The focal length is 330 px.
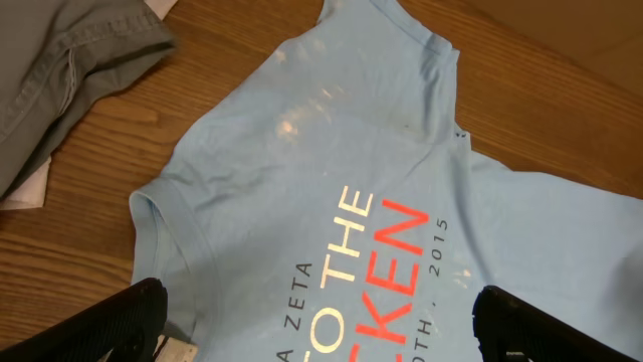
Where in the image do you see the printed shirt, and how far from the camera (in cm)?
[332, 151], 32.2 cm

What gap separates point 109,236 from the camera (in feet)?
0.842

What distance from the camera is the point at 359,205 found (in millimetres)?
324

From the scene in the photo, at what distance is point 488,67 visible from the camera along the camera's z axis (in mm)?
398

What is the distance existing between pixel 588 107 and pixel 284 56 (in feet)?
1.392

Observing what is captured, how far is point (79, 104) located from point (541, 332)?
0.303 metres

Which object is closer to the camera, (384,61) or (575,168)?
(384,61)

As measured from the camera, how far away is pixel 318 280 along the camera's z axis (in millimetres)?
303

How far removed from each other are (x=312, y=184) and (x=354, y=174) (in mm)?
44

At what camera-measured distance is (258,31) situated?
1.033 feet

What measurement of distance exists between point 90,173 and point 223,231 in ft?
0.372

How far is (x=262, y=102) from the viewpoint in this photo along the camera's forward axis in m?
0.307

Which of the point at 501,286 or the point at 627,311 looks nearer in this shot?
the point at 501,286

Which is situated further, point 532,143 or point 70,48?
point 532,143

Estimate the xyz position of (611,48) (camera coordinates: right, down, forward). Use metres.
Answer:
(0.363, -0.167, 0.407)

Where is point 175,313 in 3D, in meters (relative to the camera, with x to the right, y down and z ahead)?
(-0.121, 0.107, 0.265)

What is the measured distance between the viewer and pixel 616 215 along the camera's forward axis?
44.0 cm

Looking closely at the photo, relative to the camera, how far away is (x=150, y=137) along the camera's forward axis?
0.900 ft
